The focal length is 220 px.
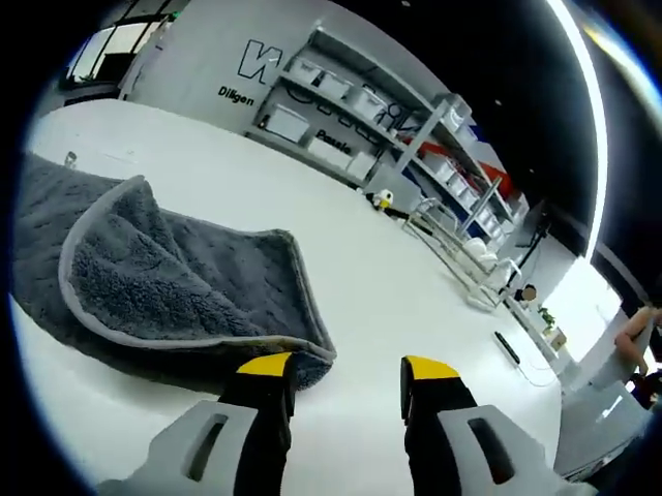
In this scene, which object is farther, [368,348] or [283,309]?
[368,348]

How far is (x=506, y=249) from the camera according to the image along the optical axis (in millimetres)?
4096

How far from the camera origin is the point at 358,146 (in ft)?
8.027

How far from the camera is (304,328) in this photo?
0.511 ft

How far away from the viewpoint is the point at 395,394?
0.159m

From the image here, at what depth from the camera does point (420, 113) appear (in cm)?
208.2

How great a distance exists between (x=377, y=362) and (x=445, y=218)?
2863 mm

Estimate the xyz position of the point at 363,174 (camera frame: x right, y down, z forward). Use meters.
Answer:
(0.217, -0.915, 2.270)

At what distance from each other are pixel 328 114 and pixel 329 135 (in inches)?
10.72

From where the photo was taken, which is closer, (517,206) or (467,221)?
(467,221)

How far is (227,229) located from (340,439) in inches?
8.20

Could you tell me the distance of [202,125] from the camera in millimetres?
549

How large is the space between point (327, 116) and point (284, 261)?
2.534 metres

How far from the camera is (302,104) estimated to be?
1973 mm

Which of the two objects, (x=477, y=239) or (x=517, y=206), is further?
(x=517, y=206)

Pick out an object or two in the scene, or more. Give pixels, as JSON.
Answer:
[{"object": "wire rack", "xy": [454, 258]}]

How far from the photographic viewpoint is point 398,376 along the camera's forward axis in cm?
17.9

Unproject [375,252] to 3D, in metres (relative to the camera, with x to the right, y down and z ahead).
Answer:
(0.062, -0.010, 0.420)
